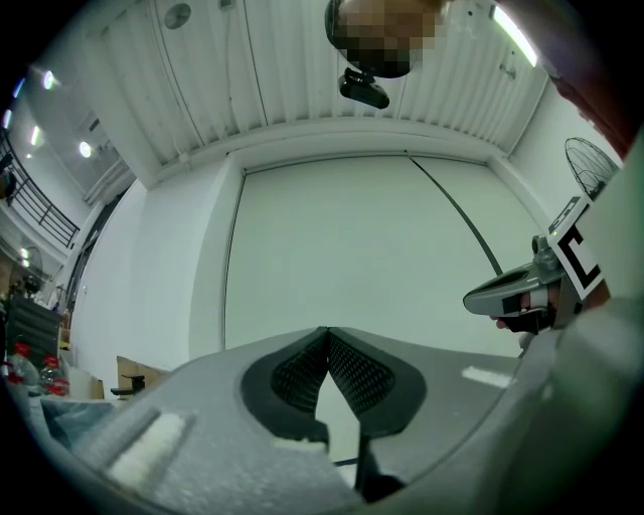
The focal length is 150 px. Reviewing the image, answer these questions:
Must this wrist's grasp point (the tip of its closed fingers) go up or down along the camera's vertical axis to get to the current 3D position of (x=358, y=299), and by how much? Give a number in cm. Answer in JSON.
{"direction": "down", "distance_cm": 15.4}

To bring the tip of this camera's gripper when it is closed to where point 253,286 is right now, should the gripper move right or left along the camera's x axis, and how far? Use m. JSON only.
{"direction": "left", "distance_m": 0.376}

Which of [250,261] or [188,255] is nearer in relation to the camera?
[188,255]

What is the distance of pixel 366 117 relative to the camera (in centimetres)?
127.7

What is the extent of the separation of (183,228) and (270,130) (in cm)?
116.5

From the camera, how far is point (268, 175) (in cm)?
123.3

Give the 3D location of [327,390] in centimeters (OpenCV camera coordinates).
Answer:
(1.5, 56.4, 50.8)

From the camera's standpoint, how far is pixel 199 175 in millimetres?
1031

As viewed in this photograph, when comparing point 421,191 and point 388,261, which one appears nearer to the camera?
point 388,261

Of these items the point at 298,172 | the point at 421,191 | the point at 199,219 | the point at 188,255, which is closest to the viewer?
the point at 188,255

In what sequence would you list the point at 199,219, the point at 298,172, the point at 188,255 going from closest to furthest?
the point at 188,255
the point at 199,219
the point at 298,172

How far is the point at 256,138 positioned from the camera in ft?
3.80

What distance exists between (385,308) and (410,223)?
57.9cm

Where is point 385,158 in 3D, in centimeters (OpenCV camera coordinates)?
(63.1, -99.1, 133.2)

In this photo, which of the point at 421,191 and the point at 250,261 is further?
the point at 421,191

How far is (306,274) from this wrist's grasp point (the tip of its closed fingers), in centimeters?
66.1

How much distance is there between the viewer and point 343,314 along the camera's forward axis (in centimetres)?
66.1

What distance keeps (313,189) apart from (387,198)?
556 millimetres

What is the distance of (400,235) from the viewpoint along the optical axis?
2.810 ft

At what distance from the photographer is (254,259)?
0.82 meters

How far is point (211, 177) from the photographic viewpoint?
0.97 m

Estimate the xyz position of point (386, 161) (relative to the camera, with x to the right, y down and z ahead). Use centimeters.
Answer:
(62.3, -93.3, 130.1)

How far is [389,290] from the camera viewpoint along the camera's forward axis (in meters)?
0.70

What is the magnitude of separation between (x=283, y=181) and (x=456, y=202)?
1477mm

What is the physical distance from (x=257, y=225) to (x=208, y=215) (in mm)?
303

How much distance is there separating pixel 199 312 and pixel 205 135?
1745mm

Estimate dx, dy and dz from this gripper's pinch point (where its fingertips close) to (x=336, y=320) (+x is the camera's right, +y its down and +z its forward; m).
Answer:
(0.049, 0.239, 0.540)
